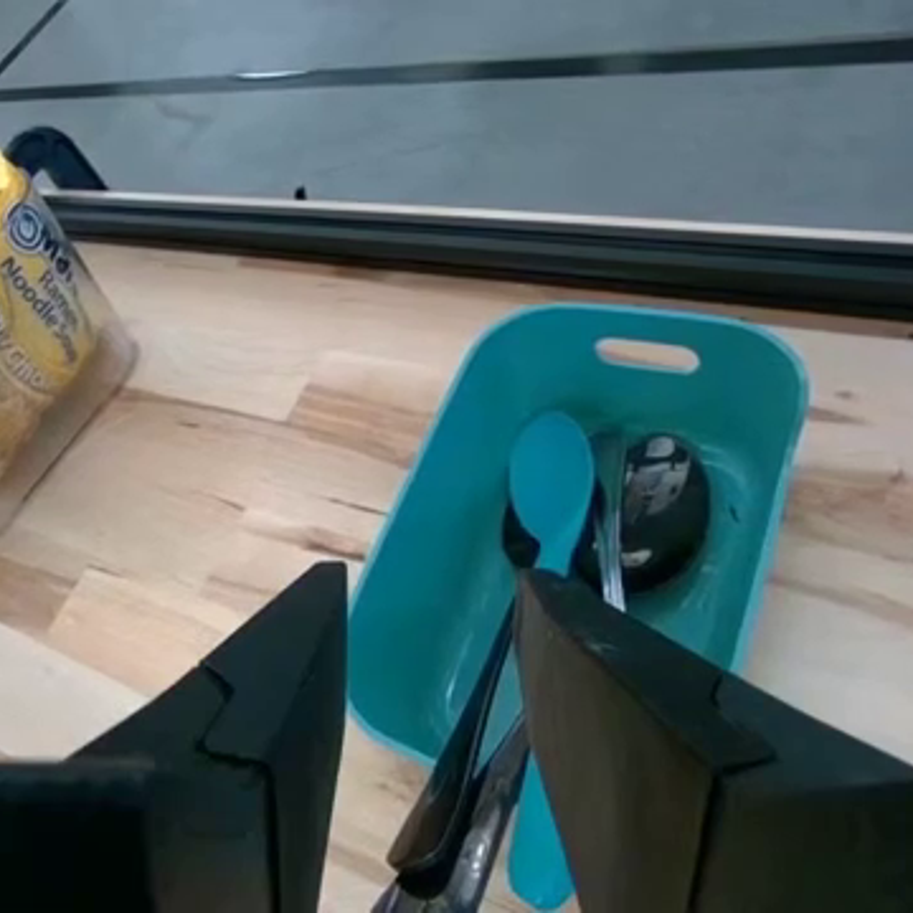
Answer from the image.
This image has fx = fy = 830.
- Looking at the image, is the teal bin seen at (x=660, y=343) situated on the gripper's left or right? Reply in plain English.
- In this image, the teal bin seen at (x=660, y=343) sits on the gripper's right.
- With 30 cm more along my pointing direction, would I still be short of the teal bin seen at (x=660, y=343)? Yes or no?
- No.
